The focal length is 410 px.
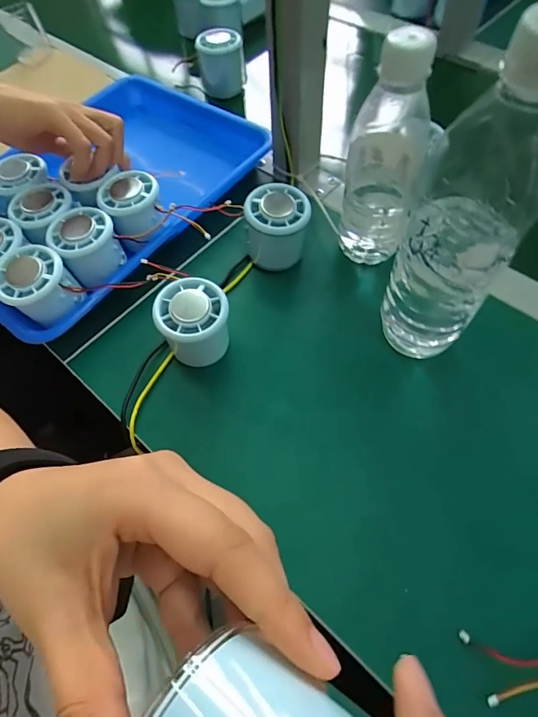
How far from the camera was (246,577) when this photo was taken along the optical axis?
12.3 centimetres

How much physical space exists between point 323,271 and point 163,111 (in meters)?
0.305

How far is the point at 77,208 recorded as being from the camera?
35.9 centimetres

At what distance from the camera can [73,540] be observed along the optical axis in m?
0.135

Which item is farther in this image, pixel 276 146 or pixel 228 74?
pixel 228 74

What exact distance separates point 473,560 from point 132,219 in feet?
1.339

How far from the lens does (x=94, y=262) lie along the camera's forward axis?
0.354 m

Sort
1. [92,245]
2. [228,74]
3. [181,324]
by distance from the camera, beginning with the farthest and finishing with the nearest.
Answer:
1. [228,74]
2. [92,245]
3. [181,324]

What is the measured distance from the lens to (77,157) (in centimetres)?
35.1

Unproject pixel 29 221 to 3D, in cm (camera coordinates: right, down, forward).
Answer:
(-21.2, -12.1, 36.0)

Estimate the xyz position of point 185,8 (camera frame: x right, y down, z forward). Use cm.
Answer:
(-11.6, -49.0, 57.0)

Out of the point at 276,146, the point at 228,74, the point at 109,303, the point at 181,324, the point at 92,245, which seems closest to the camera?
the point at 181,324

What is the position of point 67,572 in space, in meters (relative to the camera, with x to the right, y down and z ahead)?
(-0.066, 0.070, 0.134)

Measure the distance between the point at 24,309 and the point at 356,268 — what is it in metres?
0.296

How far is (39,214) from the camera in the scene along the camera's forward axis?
35.8cm

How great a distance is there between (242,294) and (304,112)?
0.191m

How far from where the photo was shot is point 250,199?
1.160 feet

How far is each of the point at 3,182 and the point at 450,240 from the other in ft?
1.309

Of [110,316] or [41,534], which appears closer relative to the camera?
[41,534]

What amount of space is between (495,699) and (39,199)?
49.9cm

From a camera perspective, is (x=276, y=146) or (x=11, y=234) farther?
(x=276, y=146)

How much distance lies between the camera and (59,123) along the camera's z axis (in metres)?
0.323

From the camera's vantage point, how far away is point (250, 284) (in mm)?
390
